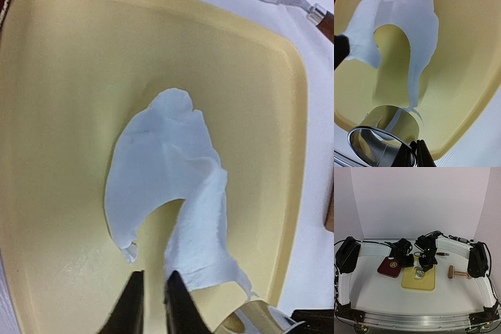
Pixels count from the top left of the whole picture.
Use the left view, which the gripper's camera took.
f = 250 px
fingertip-to-dough at (x=157, y=161) distance - 5.9cm
